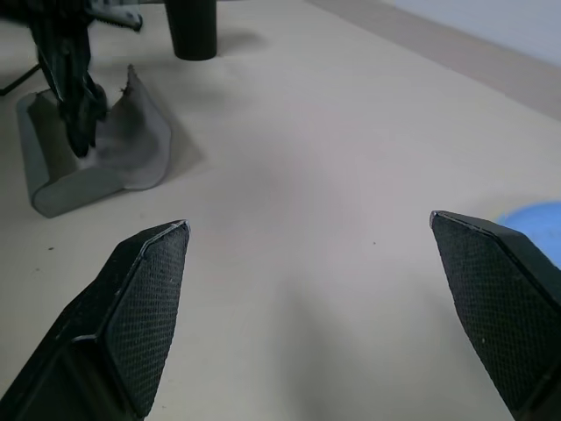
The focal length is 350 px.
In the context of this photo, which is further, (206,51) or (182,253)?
(206,51)

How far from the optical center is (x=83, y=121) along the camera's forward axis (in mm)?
258

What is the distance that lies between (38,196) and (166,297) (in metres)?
0.19

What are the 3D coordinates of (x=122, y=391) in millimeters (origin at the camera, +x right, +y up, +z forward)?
(-28, -33, 62)

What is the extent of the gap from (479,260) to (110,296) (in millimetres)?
78

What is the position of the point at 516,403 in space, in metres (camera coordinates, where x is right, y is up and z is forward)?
(0.046, -0.037, 0.066)

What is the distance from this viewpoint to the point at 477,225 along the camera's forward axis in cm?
8.2

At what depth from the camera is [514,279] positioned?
0.07 metres

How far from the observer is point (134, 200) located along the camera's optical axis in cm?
24.5

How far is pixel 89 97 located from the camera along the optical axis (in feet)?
0.85

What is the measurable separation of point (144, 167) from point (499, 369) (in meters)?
0.25

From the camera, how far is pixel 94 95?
10.34 inches

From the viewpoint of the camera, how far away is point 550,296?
5.9cm

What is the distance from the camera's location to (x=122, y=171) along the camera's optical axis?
0.26 m

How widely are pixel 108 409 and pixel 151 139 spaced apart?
0.826 feet

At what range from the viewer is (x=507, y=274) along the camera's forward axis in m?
0.07

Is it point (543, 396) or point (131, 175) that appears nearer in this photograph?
point (543, 396)

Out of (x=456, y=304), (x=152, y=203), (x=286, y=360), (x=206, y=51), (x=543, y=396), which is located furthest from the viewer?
(x=206, y=51)

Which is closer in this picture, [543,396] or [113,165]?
[543,396]

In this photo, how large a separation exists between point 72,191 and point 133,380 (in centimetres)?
20.5

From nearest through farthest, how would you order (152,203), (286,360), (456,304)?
(456,304), (286,360), (152,203)

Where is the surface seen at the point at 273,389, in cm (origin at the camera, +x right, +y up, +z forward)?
(-0.1, -8.1, 15.4)
